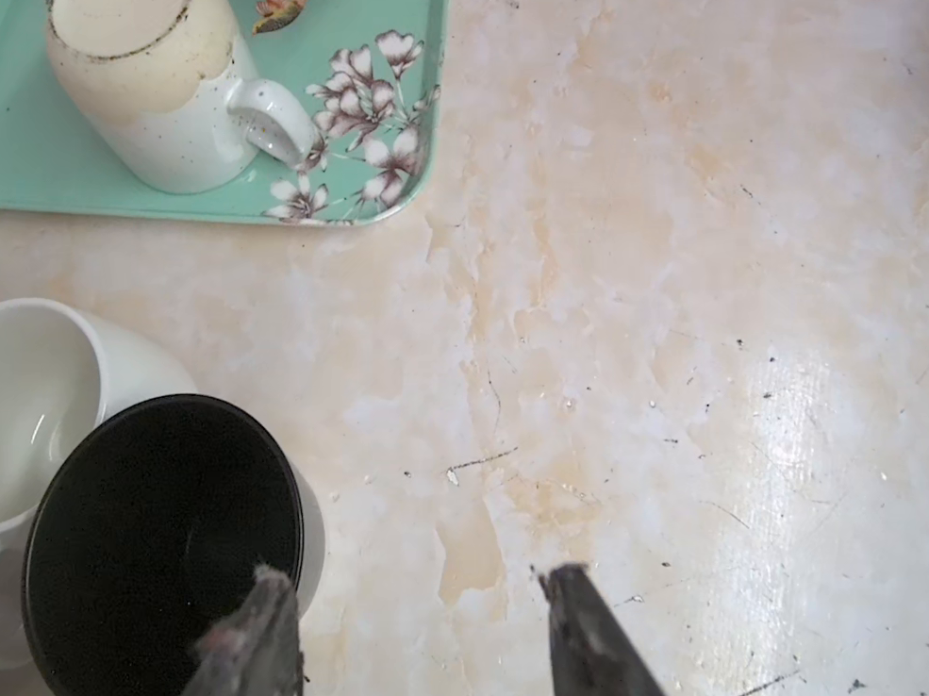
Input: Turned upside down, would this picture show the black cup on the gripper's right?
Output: Yes
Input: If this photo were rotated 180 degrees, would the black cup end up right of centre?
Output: Yes
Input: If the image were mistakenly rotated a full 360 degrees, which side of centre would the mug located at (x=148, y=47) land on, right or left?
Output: Left
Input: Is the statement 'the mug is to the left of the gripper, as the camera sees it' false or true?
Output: True
